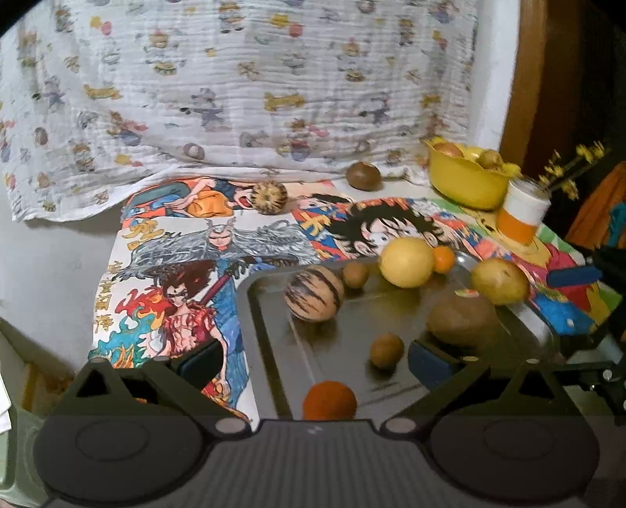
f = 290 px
* **the spot at (368,67) distance from lens (centimeters):** 41.4
* **the spot at (458,366) distance from lens (centimeters):** 9.5
* **the spot at (520,358) distance from lens (centimeters):** 22.4
* **the spot at (359,408) distance from lens (centimeters):** 18.7
* **the spot at (444,149) distance from lens (centimeters):** 48.9
* **the spot at (500,123) distance from lens (centimeters):** 53.2
* **camera range to the spot at (101,286) (centimeters):** 23.7
